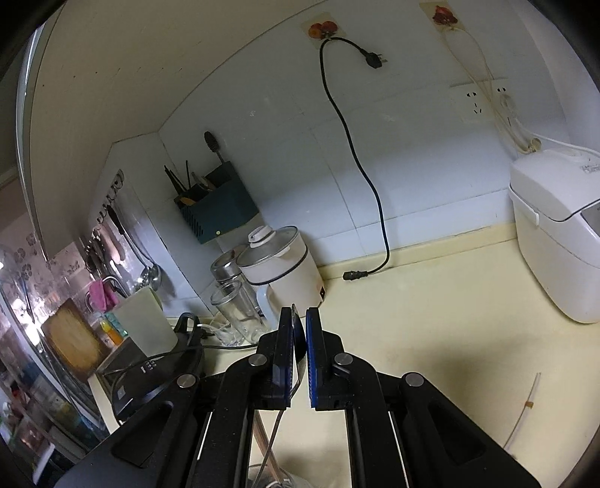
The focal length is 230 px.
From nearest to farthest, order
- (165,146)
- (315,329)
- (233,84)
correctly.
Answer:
(315,329) → (233,84) → (165,146)

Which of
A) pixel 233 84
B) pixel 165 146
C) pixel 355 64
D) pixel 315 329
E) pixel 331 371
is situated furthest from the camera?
pixel 165 146

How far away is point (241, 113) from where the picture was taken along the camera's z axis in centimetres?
48.4

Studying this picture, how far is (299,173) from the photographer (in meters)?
0.526

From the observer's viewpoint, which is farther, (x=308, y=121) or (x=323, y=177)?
(x=323, y=177)

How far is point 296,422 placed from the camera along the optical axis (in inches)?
11.82

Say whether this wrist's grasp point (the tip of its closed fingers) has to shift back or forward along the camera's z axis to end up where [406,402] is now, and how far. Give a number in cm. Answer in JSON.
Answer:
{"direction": "back", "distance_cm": 7.0}

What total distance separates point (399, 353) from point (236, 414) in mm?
357

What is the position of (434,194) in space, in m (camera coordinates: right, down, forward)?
(0.303, -0.136, 0.433)

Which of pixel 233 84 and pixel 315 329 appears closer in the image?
pixel 315 329

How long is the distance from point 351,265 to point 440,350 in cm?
33.8

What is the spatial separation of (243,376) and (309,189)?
51.2 cm

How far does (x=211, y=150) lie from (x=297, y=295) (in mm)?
448

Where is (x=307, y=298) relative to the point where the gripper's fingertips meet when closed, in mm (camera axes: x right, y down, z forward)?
(22, 62, 407)

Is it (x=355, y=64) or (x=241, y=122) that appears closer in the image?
(x=355, y=64)

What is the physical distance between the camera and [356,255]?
0.588 m

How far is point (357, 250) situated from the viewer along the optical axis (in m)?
0.580

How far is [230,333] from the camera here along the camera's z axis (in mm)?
544

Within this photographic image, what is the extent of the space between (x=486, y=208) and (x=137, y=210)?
3.003 feet

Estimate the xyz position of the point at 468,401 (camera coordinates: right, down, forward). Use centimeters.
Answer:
(22.6, 19.1, 19.4)

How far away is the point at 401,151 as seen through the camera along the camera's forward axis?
41.4 centimetres

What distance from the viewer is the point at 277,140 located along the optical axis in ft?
1.630

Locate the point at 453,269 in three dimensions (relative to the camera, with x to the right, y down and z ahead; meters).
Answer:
(0.345, 0.029, 0.426)

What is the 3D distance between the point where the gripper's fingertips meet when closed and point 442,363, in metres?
0.290

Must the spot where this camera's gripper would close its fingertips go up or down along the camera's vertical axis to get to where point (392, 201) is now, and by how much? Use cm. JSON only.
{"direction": "up", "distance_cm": 16.1}

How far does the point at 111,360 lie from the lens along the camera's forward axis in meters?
0.850

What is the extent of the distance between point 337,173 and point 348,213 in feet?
0.327
